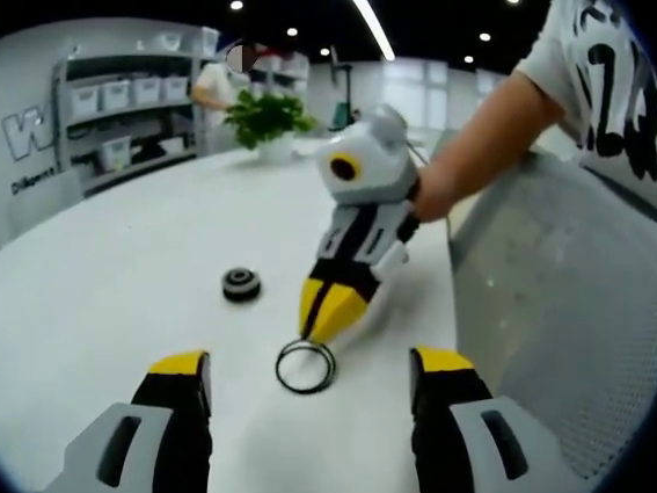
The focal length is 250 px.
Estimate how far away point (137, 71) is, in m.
1.66
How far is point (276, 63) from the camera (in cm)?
319.0
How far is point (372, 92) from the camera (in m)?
4.54
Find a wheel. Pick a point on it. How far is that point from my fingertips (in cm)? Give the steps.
Where the fingertips would meet: pixel (313, 353), depth ~ 11.6 cm
Wheel: pixel (242, 284), depth ~ 24.4 cm
Ahead = object depth - fingertip depth = 24.4 - 11.6 = 12.8 cm
Right of the fingertips ~ -6.9 cm
Down from the fingertips ~ -1.1 cm
Total distance = sqrt(ahead**2 + right**2 + down**2) = sqrt(12.8**2 + (-6.9)**2 + (-1.1)**2) = 14.6 cm
